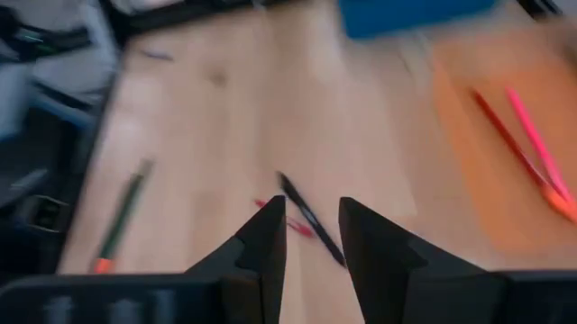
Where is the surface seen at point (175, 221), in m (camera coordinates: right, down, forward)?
(-0.152, 0.083, 0.391)

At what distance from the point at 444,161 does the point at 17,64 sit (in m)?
0.91

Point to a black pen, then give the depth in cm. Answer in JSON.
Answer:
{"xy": [311, 219], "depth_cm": 34.7}

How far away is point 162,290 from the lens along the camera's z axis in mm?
35

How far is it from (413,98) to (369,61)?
9.9 centimetres

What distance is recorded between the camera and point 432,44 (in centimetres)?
45.0

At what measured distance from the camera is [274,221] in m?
0.08

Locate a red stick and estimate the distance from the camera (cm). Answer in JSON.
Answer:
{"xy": [293, 226], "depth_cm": 35.2}

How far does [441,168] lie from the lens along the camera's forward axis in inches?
13.77

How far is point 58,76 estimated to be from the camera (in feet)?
3.14

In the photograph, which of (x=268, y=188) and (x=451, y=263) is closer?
(x=451, y=263)

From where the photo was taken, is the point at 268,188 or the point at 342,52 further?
the point at 342,52

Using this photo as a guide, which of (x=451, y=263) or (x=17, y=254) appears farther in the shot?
(x=17, y=254)

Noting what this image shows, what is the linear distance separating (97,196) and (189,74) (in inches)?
10.19

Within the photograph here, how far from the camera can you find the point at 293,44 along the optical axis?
1.700 ft

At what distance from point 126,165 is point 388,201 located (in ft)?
1.29

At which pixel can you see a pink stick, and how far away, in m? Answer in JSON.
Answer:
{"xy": [533, 135], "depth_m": 0.341}

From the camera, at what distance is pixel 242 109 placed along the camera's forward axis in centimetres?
46.7

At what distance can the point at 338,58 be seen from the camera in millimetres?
478

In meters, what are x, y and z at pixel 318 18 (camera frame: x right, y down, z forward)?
(0.056, -0.262, 0.540)
